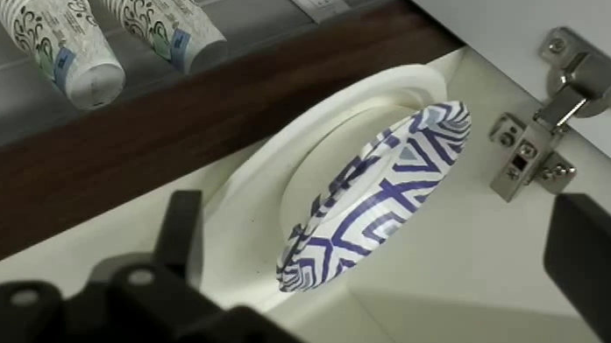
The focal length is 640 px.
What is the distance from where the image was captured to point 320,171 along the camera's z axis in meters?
0.345

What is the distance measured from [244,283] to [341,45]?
0.542ft

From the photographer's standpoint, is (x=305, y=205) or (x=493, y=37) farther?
(x=493, y=37)

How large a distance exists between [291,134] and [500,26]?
0.159m

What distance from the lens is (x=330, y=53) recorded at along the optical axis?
1.232ft

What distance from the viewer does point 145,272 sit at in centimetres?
11.5

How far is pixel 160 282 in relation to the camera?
0.113 metres

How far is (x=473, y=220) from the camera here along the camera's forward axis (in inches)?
18.24

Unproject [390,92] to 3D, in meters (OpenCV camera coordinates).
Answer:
(0.044, -0.041, 0.337)

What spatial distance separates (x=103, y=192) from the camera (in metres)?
0.281

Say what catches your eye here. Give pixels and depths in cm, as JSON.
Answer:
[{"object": "blue-patterned plate", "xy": [375, 202], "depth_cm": 44.4}]

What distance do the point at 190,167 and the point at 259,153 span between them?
37 mm

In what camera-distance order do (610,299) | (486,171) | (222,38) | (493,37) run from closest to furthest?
(610,299) → (493,37) → (486,171) → (222,38)

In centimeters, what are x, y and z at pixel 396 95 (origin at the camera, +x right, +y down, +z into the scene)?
(4.7, -4.0, 34.2)

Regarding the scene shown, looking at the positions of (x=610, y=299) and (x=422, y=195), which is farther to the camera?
(x=422, y=195)

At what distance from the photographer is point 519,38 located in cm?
36.9

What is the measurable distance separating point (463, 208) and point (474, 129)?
70 millimetres

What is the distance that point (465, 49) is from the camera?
1.303 feet
